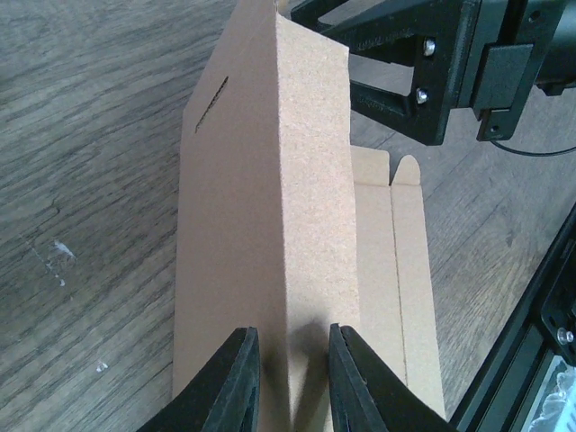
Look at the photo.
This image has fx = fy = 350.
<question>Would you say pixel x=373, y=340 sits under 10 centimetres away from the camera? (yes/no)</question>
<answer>no</answer>
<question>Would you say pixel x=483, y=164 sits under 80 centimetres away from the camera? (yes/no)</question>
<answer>yes</answer>
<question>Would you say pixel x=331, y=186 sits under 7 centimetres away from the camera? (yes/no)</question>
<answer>no</answer>
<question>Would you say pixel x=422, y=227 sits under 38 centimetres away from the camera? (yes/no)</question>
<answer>yes</answer>
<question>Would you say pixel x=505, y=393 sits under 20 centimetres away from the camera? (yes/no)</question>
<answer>no</answer>
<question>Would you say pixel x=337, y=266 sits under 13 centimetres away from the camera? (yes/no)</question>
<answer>yes</answer>
